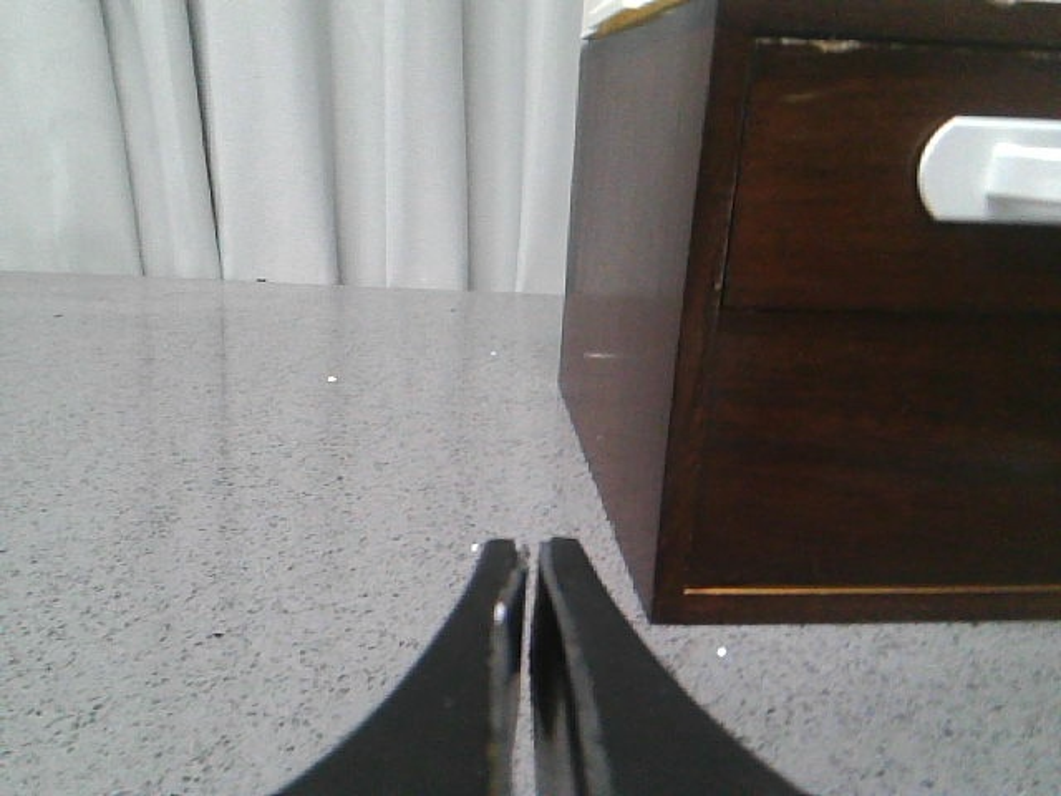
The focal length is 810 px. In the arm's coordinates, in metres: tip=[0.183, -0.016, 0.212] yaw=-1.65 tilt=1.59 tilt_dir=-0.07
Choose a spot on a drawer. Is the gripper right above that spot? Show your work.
Drawer: at (896, 166)
Where the gripper would land: below the image
Gap right in the image ≈ 0.109 m
Gap up in the image ≈ 0.155 m
Image right, in the arm's axes = (cos(yaw), sin(yaw)) = (cos(-1.65), sin(-1.65)) = (-0.079, -0.997)
Image up, in the arm's axes = (-sin(yaw), cos(yaw)) = (0.997, -0.079)
Move = gap right × image right + gap up × image up = 0.109 × (-0.079, -0.997) + 0.155 × (0.997, -0.079) = (0.146, -0.121) m
Goal = tip + move = (0.183, -0.016) + (0.146, -0.121) = (0.329, -0.137) m
Distance to move = √(0.146² + (-0.121)²) = 0.190 m
Lined up (within 0.02 m)? 0.190 ≥ 0.02, so no
